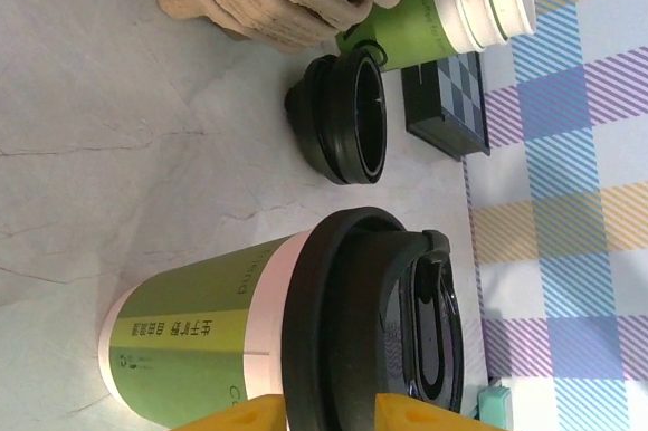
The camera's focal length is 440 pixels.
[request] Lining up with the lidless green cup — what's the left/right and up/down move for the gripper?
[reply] right by 8.0cm, up by 8.2cm
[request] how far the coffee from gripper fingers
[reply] 4.9cm
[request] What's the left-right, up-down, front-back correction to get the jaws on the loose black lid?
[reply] right by 1.1cm, up by 3.0cm, forward by 20.9cm
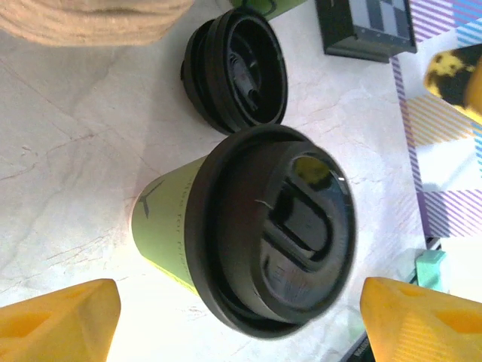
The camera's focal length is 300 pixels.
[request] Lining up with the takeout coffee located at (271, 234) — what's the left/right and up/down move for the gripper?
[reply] right by 1.1cm, up by 1.1cm
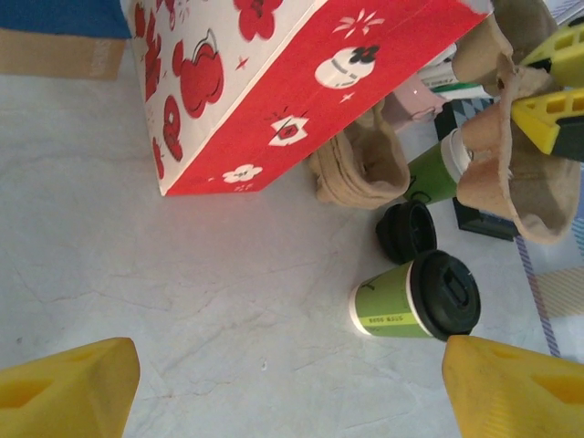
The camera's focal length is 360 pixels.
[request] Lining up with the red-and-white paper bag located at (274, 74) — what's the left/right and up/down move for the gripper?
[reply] left by 0.7cm, up by 5.8cm
